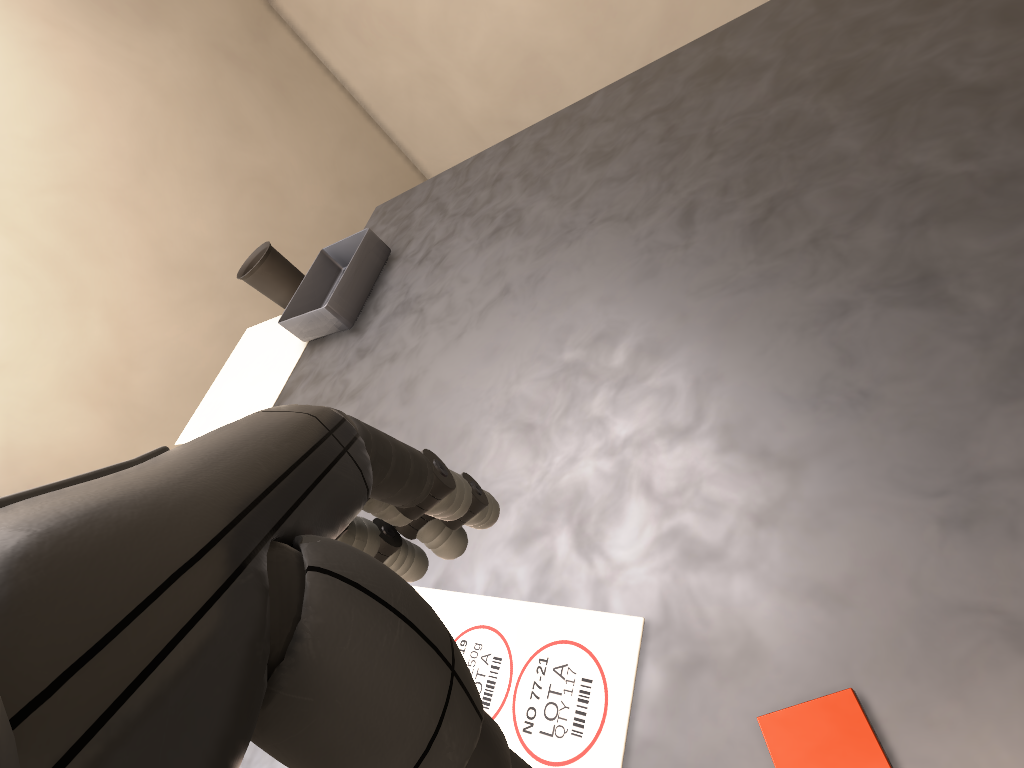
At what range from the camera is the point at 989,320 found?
437 mm

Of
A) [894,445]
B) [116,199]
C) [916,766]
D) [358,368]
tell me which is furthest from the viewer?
[116,199]

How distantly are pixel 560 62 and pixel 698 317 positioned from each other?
71.46 inches

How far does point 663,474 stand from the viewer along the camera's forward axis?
53.4cm

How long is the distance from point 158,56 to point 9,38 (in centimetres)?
38.4

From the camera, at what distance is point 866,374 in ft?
1.546

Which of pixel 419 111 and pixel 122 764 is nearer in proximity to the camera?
pixel 122 764

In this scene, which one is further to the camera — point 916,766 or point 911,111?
point 911,111

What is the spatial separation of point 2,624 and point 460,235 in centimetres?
109.2

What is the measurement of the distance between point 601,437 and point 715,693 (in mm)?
258

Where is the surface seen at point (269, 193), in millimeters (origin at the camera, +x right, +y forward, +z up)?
(-866, 2093, 680)

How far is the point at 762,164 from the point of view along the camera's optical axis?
27.17 inches

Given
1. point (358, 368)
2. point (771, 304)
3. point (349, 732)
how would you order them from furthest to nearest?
1. point (358, 368)
2. point (771, 304)
3. point (349, 732)

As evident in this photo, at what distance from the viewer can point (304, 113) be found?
2.249 m

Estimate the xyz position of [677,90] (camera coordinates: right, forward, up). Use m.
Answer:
(0.256, 0.907, 0.454)

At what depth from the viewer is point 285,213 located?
83.91 inches

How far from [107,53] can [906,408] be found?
2.231 metres

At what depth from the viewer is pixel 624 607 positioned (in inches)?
19.11

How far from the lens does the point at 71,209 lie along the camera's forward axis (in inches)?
64.03

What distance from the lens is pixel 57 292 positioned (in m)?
1.577

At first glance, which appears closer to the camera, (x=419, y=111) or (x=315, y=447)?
(x=315, y=447)

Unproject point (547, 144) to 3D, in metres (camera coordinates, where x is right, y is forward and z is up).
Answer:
(0.066, 1.087, 0.444)

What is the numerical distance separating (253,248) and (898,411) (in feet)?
6.666
